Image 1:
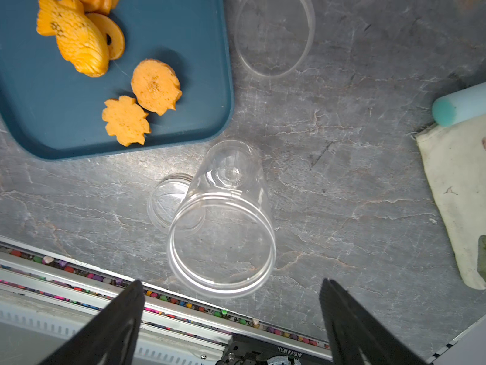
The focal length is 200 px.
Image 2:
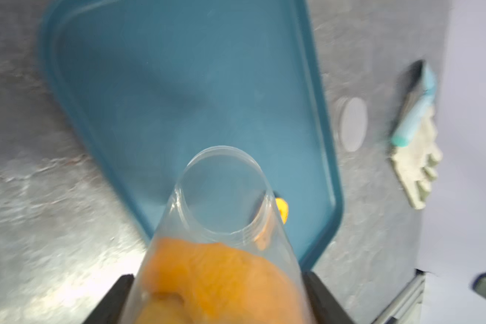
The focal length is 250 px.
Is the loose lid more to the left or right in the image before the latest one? left
